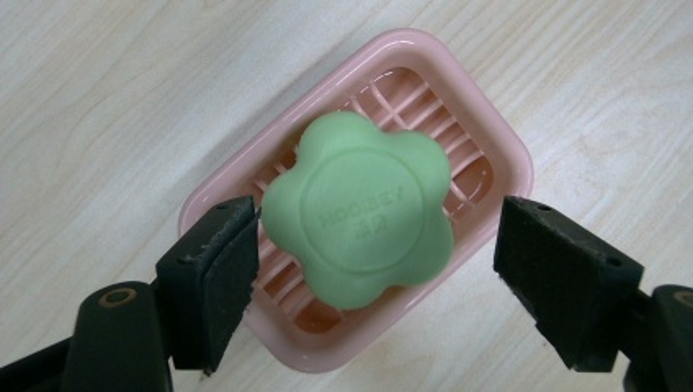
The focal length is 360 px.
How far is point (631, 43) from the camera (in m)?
0.165
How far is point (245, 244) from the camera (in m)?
0.084
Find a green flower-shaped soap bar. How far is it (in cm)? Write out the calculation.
Pixel: (355, 216)
Edge pixels: (357, 115), (357, 306)
Size in pixels = 306 - 115 = 191 px
Physical size ≈ 6.1 cm
Distance = focal length × physical size / size in pixels = 360 × 6.1 / 191 = 11.5 cm
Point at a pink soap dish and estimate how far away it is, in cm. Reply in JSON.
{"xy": [402, 84], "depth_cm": 14.9}
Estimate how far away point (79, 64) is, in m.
0.152
